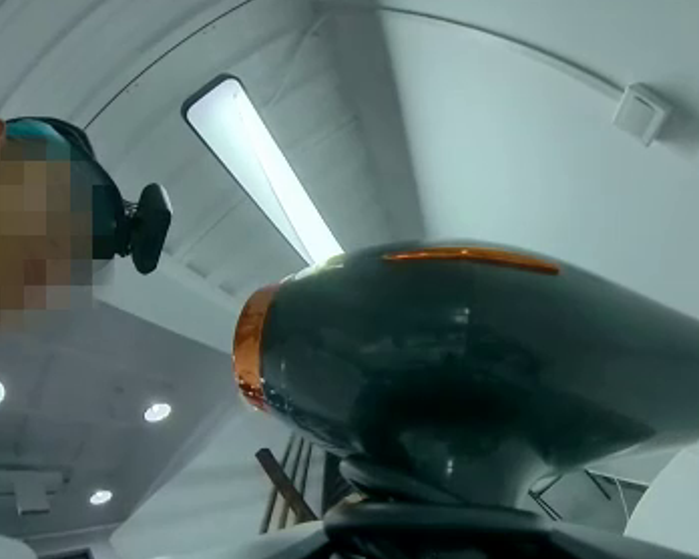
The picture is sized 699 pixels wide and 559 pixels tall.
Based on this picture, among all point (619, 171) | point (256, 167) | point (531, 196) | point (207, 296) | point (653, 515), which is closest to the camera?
point (653, 515)

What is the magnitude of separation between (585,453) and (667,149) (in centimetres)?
67.4

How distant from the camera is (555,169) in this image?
69.5cm

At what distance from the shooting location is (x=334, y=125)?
156.0 cm

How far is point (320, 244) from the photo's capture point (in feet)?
5.008

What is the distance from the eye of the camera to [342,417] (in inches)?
3.22

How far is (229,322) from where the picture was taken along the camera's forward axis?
170.7 centimetres

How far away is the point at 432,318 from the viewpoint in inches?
2.95

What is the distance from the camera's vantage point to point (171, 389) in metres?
2.917

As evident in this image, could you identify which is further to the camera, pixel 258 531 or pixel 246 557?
pixel 258 531

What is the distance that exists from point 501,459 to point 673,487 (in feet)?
2.380

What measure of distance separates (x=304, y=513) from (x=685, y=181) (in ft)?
12.800

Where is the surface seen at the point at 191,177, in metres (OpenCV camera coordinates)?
(-0.673, -0.446, 1.326)

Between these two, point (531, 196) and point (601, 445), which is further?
point (531, 196)

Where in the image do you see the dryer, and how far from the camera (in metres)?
(521,352), 0.068 metres

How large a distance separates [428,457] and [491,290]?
5.1cm

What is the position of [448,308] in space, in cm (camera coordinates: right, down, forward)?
(2.5, 0.7, 7.5)

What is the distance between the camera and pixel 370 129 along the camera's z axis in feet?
5.208
